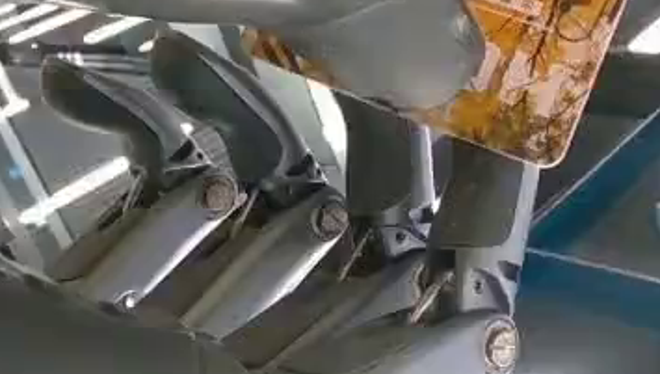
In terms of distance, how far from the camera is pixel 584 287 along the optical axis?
245.8 centimetres

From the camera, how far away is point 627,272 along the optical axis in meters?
2.335

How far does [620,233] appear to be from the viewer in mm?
2714

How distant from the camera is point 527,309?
2626 millimetres

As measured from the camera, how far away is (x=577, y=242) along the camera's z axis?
270.4 cm

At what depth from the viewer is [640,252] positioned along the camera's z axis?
2.602 m

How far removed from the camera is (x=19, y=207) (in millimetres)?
3248

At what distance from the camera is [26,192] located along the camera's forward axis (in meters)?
3.246

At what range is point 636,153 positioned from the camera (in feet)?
9.463
